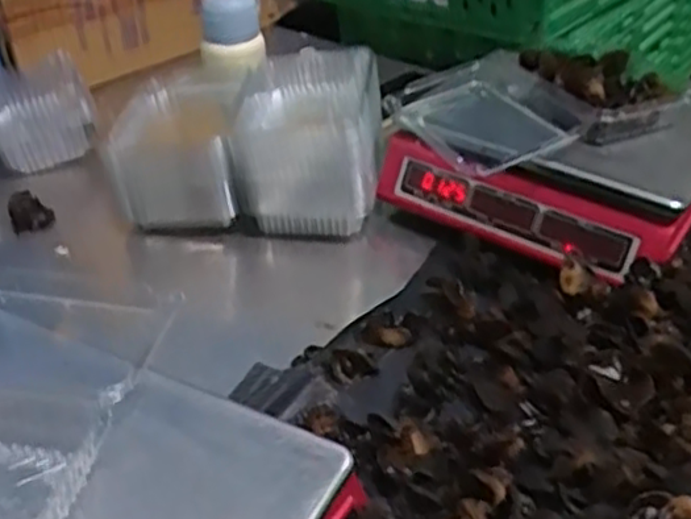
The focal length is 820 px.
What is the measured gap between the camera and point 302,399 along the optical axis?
26.39 inches

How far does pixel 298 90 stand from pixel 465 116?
18.5 cm

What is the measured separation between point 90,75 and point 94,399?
2.596ft

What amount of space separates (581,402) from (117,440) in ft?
1.056

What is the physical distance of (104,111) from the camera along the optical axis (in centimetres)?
103.4

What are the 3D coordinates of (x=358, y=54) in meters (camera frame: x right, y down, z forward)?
(0.014, -0.213, 0.857)

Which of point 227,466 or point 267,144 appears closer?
point 227,466

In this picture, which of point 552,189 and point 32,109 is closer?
point 552,189

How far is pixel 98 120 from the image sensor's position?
3.294 ft

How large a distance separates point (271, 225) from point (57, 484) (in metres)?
0.430

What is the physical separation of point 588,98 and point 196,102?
0.418 m

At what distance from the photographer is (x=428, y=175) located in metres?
0.839

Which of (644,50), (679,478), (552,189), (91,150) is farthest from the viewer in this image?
(644,50)

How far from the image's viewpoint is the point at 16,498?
1.507 feet

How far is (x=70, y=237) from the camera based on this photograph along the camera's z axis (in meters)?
0.910

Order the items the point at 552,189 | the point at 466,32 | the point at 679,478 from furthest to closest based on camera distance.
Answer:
the point at 466,32
the point at 552,189
the point at 679,478

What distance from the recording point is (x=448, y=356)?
2.225 ft

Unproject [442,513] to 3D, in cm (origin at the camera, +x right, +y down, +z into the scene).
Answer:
(6.4, 16.7, 54.5)

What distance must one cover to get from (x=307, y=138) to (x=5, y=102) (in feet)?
1.728

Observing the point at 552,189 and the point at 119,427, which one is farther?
the point at 552,189

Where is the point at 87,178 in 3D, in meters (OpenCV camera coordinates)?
(-0.300, -0.094, 0.943)

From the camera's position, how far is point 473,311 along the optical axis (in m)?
0.728

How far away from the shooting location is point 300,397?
67.2 centimetres
